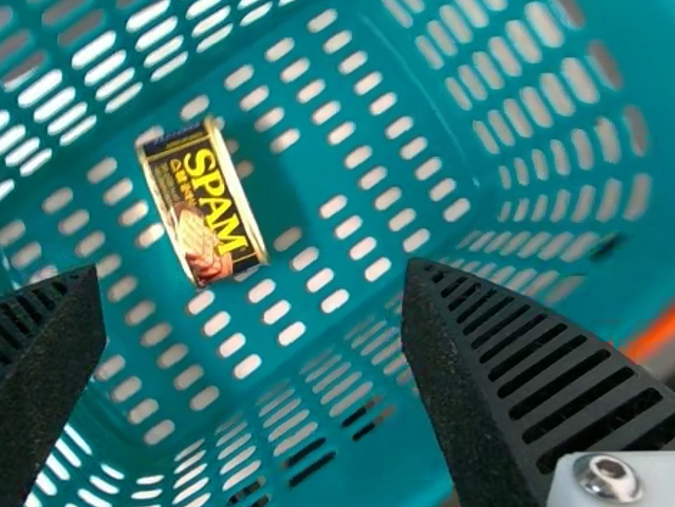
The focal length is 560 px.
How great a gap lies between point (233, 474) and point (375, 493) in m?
0.11

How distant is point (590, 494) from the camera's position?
6.8 centimetres

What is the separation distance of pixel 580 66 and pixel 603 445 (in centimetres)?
25.4

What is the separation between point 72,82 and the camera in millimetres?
296

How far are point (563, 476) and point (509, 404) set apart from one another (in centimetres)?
1.8

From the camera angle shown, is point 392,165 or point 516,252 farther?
point 392,165

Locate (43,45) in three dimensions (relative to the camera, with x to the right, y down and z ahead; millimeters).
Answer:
(-142, -101, 260)

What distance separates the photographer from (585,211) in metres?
0.30

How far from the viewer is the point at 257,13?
360 millimetres

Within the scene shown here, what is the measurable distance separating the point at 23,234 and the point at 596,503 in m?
0.38

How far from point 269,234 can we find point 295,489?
193 millimetres

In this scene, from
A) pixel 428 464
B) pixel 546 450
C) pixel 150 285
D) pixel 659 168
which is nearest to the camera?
pixel 546 450

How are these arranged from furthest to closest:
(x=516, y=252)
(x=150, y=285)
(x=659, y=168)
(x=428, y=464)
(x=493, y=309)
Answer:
(x=150, y=285) → (x=516, y=252) → (x=659, y=168) → (x=428, y=464) → (x=493, y=309)

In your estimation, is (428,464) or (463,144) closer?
(428,464)

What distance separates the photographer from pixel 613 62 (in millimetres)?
271

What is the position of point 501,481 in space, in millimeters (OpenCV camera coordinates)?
(24, 34, 84)

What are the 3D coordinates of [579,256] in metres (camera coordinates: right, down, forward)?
(0.111, 0.001, 0.268)

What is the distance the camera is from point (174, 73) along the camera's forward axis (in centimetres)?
35.5

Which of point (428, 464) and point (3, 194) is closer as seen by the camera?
point (428, 464)

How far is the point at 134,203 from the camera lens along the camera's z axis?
1.215 feet

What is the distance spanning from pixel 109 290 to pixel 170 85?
14.2cm

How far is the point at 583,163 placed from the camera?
31.1 cm

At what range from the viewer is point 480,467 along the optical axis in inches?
3.65
